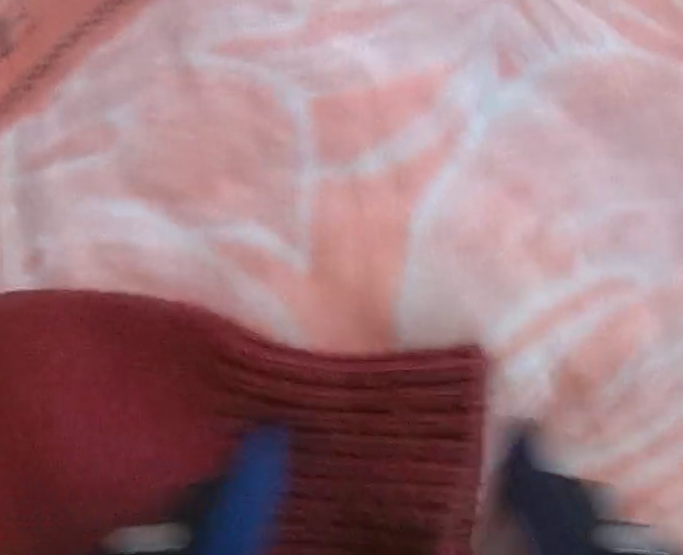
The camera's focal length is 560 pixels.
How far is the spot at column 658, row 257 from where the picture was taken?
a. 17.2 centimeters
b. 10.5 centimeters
b
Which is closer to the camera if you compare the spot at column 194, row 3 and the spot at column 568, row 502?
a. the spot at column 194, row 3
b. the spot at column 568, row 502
b
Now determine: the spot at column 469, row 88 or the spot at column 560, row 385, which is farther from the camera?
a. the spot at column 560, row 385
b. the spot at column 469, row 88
b
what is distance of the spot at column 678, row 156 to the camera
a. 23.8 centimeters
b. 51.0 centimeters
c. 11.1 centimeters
c
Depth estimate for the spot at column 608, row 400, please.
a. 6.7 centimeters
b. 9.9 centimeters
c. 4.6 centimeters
b
